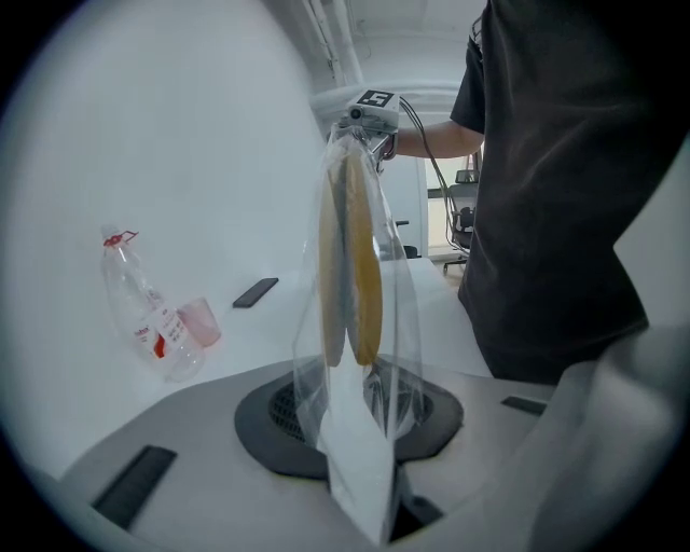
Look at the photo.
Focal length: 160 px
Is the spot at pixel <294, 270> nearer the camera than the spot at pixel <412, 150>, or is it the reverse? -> spot at pixel <412, 150>
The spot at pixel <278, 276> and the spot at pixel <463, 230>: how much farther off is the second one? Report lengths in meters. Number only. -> 1.095
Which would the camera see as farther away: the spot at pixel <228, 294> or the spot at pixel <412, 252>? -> spot at pixel <412, 252>
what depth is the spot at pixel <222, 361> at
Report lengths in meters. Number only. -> 0.258
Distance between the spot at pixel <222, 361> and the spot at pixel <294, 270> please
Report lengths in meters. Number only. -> 0.622
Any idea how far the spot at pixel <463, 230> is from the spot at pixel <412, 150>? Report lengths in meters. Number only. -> 1.939
